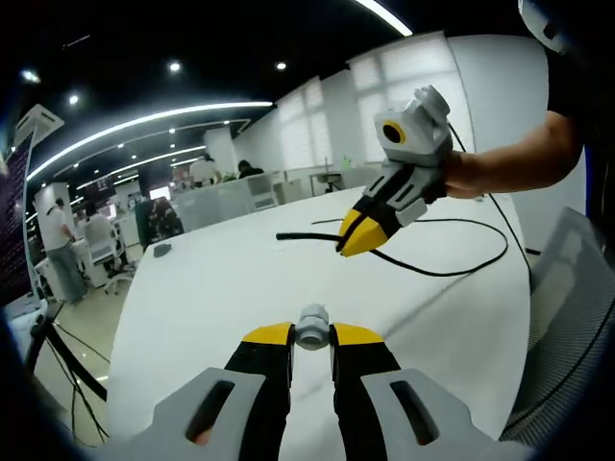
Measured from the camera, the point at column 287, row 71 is 292cm away.
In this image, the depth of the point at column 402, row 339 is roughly 21cm.
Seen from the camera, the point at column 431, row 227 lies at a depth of 56cm.
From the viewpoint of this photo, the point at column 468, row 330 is 19cm away.
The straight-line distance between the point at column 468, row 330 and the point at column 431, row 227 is 43cm.
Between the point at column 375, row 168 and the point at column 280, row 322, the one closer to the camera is the point at column 280, row 322.
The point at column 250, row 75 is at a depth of 279cm.
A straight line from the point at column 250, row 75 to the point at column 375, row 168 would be 284cm long.
